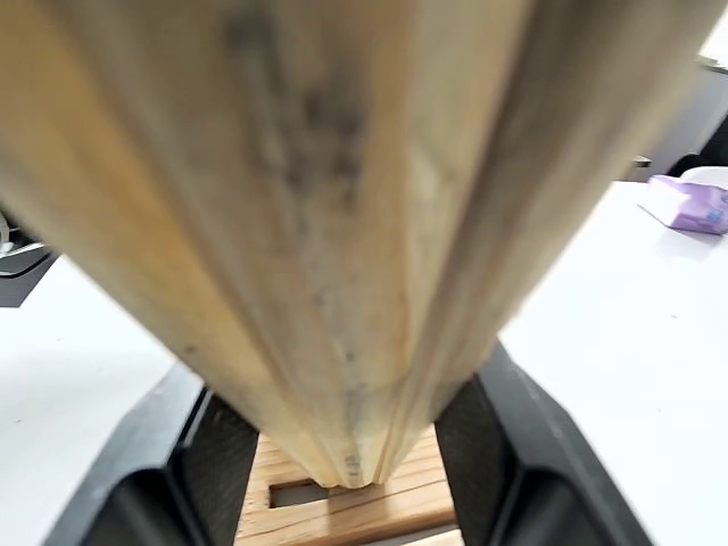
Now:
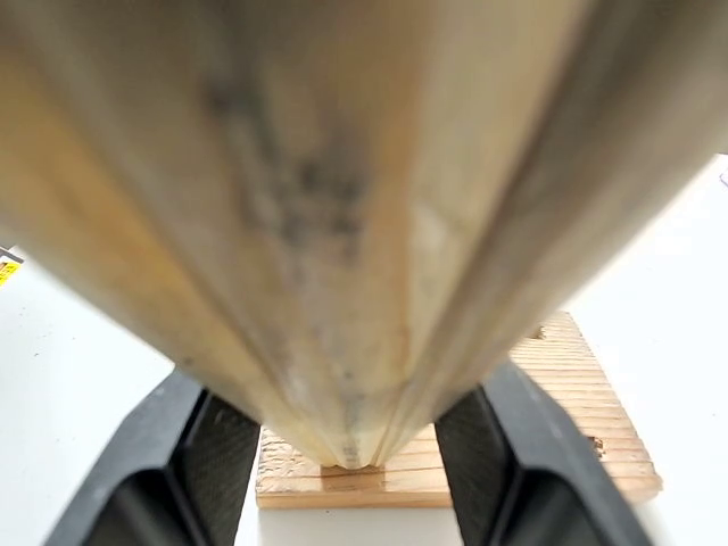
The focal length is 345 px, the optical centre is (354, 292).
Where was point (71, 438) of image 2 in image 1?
[58, 499]
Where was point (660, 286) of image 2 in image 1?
[595, 301]
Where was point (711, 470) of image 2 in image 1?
[662, 459]
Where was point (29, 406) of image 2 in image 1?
[14, 472]
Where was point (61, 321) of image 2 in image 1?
[43, 388]
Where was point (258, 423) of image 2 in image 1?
on the gripper
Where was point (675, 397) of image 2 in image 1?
[620, 397]
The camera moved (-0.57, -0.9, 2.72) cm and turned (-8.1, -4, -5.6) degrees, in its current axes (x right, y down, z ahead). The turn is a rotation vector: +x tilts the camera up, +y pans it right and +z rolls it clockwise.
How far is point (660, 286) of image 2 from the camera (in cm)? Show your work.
Match in image 1: (595, 301)
Lens distortion: small
Corrected for the turn = (595, 301) rotated by (8.1, 4, 5.6) degrees = (633, 277)
Parallax in x = 633 - 660 = -27 px
Pixels from centre = 633 - 354 = 279 px
Depth = (focal length * move right - pixels from centre * move ahead) / parallax = (345 * (-0.57) - 279 * 2.72) / (-27) = (-196.65 - 758.88) / (-27) = -955.53 / (-27) = 35.4 cm
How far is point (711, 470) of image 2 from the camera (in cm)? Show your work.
Match in image 1: (662, 459)
Lens distortion: too large to triangulate
Depth ~ 22.9 cm
